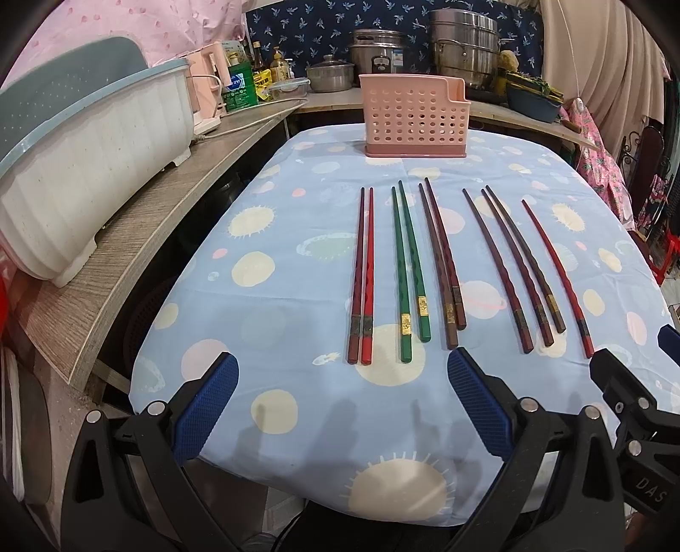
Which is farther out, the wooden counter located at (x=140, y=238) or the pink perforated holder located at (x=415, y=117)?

The pink perforated holder is the more distant one.

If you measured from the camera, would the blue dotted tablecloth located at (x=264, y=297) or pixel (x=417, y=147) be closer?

The blue dotted tablecloth located at (x=264, y=297) is in front.

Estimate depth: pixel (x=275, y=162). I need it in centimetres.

44.3 centimetres or so.

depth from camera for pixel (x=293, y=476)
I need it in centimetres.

About 13.0 centimetres from the camera.

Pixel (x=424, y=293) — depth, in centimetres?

Roughly 21.4 centimetres.

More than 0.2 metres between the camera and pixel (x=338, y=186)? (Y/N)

Y

